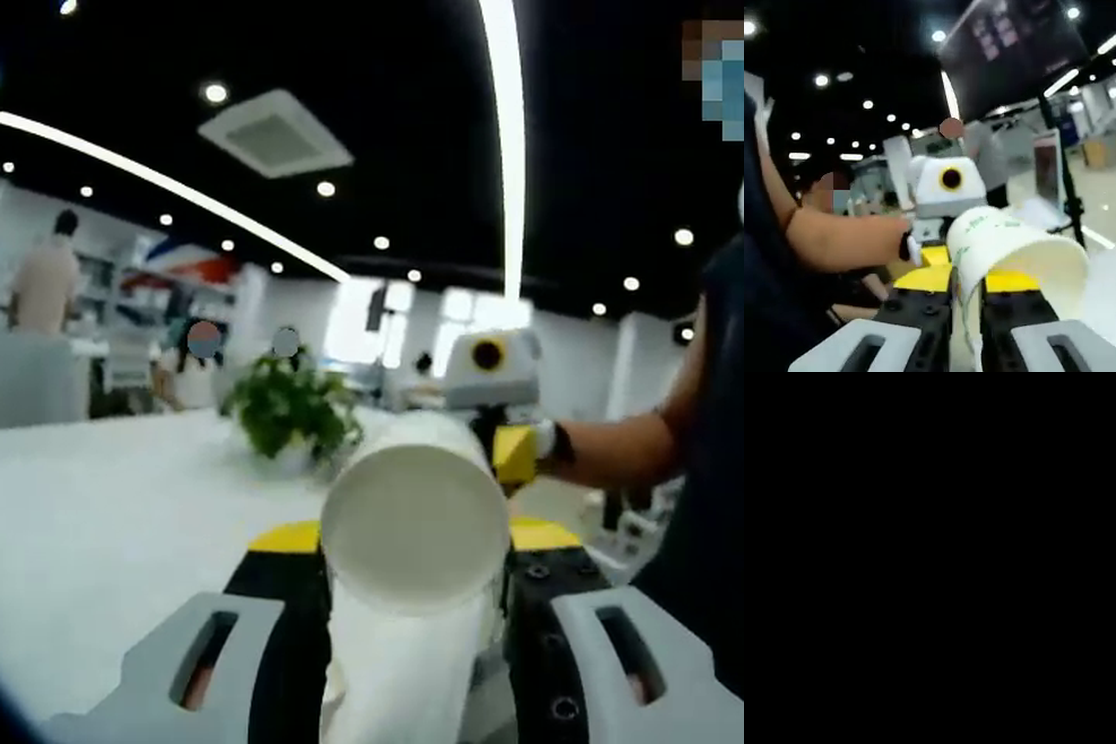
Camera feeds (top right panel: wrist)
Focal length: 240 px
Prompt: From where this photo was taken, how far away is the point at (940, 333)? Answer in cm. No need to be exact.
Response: 6 cm

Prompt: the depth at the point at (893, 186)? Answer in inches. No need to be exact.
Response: 259 in

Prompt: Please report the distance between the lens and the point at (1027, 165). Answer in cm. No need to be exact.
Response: 607 cm

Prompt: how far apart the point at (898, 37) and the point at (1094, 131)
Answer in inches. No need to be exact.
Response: 188 in

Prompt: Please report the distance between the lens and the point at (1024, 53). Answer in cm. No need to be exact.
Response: 52 cm

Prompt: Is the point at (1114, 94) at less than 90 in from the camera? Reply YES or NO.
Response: NO

